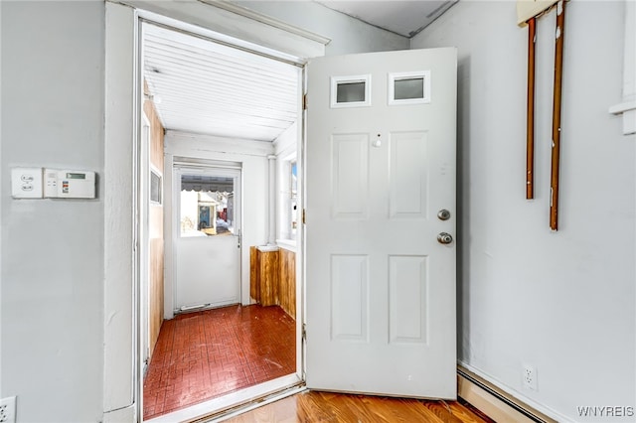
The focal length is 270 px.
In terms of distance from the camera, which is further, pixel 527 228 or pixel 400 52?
pixel 400 52

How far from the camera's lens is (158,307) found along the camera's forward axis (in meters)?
2.81

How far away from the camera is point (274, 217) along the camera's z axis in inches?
154

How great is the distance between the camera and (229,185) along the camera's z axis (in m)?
3.81

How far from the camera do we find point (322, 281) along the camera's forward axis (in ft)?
5.22

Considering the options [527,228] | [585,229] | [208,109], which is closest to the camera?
[585,229]

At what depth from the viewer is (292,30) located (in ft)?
5.01

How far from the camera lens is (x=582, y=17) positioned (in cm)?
107

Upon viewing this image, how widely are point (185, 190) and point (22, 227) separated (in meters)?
2.60

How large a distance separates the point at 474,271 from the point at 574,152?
0.75 m

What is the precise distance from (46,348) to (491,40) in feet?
8.27

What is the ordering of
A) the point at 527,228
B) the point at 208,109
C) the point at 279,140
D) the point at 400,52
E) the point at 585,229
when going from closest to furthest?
the point at 585,229
the point at 527,228
the point at 400,52
the point at 208,109
the point at 279,140

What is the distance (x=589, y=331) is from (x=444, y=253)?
24.4 inches

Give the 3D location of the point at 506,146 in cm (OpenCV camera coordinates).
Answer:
(96, -33, 137)

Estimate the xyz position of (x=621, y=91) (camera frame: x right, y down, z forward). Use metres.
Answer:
(1.10, -0.43, 0.97)

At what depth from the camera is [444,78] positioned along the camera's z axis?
4.94 feet

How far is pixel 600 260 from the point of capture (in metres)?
1.03

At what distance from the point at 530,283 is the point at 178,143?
364 cm

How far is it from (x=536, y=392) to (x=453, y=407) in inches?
16.5

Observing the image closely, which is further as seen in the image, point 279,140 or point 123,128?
point 279,140

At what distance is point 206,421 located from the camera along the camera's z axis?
1355 millimetres

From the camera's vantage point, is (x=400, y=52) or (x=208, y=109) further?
(x=208, y=109)

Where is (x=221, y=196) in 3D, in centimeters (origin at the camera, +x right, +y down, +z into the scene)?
(-137, -22, 378)
